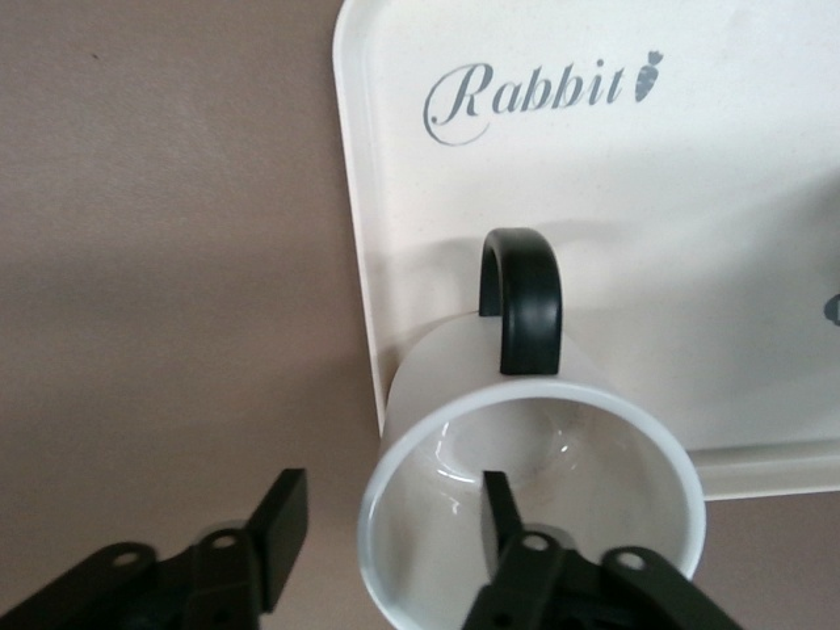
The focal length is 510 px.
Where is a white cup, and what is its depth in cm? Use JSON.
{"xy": [596, 471], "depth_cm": 19.7}
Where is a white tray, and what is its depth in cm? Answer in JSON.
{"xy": [684, 202], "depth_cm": 19.7}
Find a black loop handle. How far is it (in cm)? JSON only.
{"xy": [520, 274], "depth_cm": 13.4}
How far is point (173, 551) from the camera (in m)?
0.247
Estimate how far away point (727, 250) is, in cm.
20.2
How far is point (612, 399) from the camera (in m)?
0.125
